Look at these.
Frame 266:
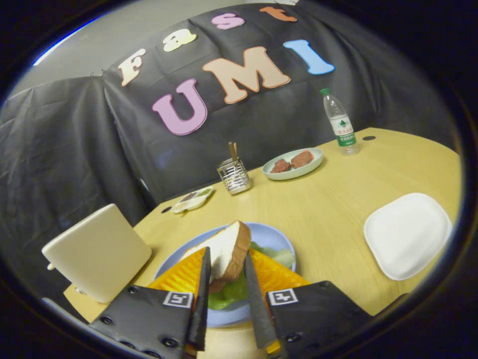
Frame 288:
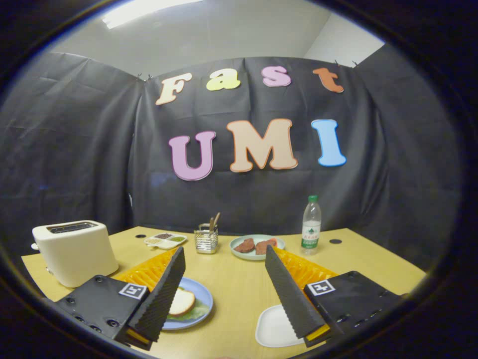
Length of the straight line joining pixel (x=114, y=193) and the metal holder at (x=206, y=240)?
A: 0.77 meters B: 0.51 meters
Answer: A: 0.77 meters
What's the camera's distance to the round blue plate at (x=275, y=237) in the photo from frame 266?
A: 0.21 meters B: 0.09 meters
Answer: A: 0.21 meters
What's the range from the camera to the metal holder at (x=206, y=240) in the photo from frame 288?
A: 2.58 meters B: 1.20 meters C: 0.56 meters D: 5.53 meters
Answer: C: 0.56 meters
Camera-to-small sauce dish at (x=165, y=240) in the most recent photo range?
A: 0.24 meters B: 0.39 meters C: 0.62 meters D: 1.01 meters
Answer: C: 0.62 meters
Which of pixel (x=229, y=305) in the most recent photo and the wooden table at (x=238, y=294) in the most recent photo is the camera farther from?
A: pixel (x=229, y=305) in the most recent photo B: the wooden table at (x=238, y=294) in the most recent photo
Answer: B: the wooden table at (x=238, y=294) in the most recent photo
